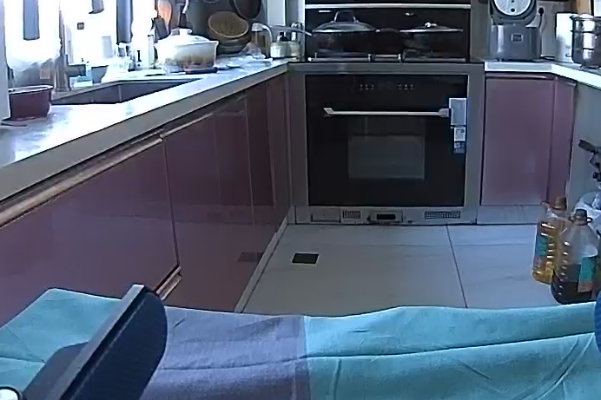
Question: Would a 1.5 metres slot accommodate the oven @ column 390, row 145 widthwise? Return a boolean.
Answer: true

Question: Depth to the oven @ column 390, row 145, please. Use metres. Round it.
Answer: 2.4 metres from the camera.

